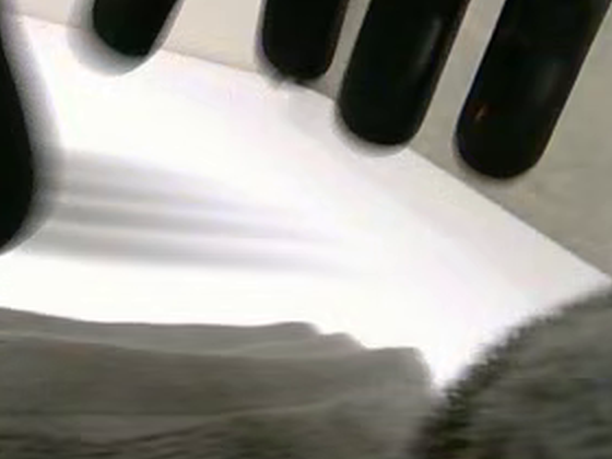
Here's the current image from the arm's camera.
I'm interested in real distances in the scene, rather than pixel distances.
The segment joining the spot at pixel x=88, y=75 and the spot at pixel x=409, y=189 has a length of two hundred fifty-two millimetres.
The spot at pixel x=523, y=256 sits six hundred twenty-one millimetres from the camera.
Measured from the camera, the spot at pixel x=88, y=75 is five hundred ninety-one millimetres away.
